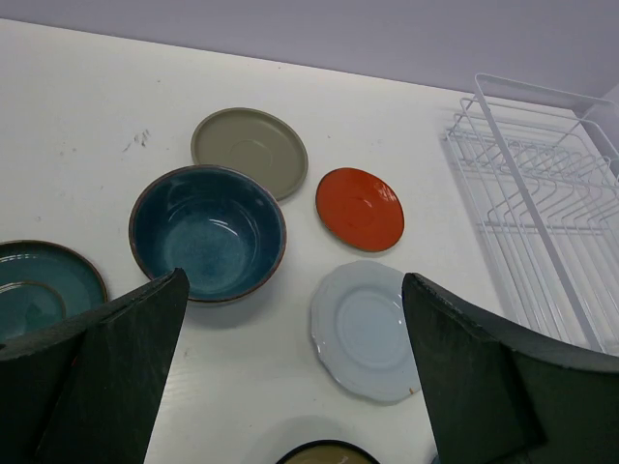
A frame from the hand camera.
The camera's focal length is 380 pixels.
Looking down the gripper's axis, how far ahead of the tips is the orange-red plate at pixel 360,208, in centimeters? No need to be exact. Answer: 25 cm
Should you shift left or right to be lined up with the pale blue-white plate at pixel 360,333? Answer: right
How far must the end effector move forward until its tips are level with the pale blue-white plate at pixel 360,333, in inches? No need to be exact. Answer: 4 in
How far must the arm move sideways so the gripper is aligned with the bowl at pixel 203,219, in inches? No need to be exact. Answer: 4 in to the left
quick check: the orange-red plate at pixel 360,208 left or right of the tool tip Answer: right
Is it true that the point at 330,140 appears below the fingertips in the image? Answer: no
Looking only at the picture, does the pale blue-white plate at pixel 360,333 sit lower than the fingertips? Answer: yes
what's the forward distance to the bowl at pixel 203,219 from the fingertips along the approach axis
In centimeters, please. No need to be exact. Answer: 18 cm
